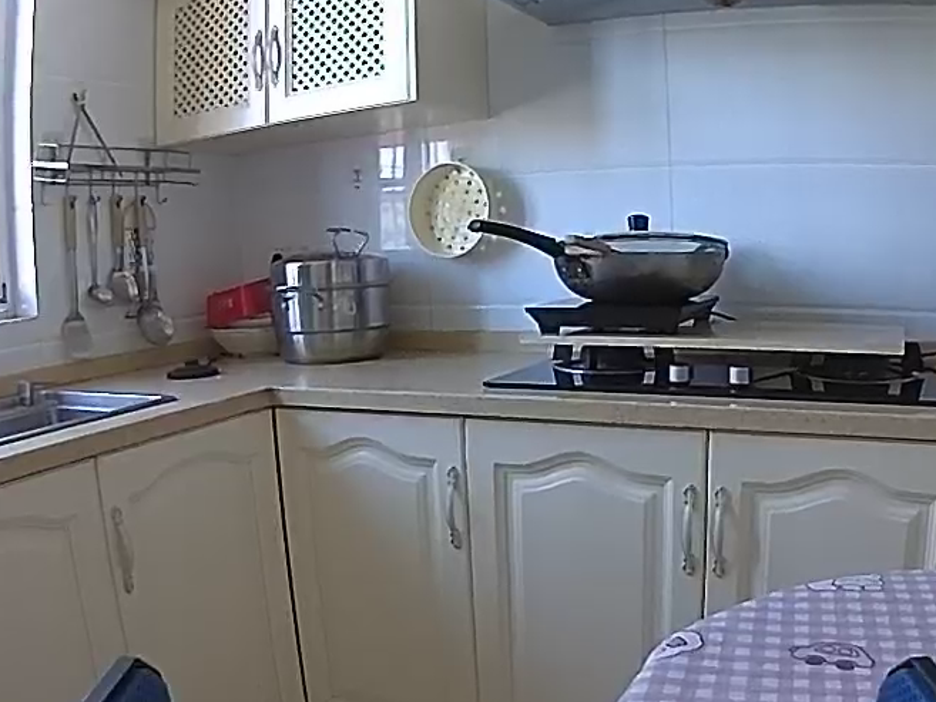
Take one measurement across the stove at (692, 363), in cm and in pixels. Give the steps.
True size ≈ 72.0 cm
Edge pixels: (548, 358), (933, 373)
Size in pixels = √((933 − 548)² + (373 − 358)²) = 385 px
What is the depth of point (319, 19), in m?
1.745
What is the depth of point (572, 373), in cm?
157.8
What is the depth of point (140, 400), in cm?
148.0
